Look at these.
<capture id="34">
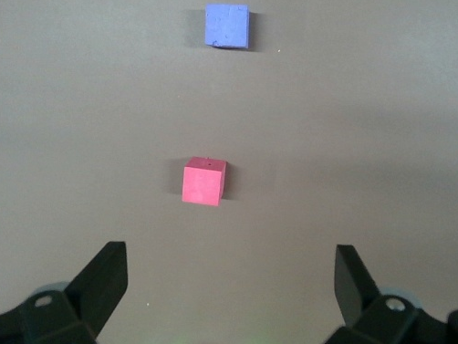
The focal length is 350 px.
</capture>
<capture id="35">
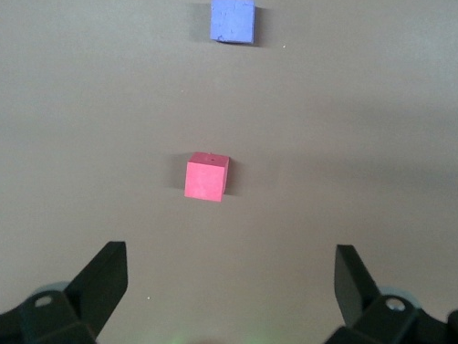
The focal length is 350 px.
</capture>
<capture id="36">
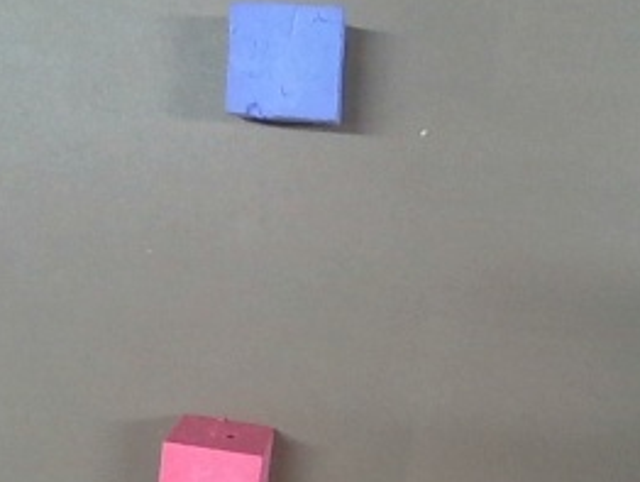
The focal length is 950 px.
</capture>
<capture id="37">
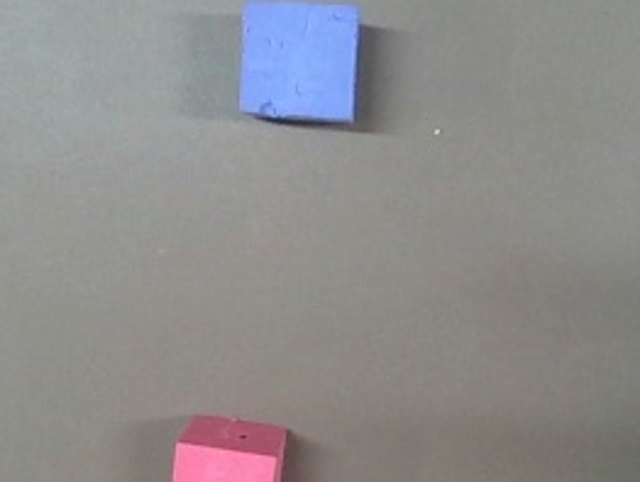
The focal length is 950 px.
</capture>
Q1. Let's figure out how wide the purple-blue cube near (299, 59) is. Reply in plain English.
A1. The purple-blue cube near (299, 59) is approximately 6.4 cm in width.

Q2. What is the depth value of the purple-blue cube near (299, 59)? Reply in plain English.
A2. Measured from the camera, the purple-blue cube near (299, 59) is 50.6 cm away.

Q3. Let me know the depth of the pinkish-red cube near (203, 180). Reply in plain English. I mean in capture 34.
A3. Seen from the camera, the pinkish-red cube near (203, 180) lies at a depth of 56.1 cm.

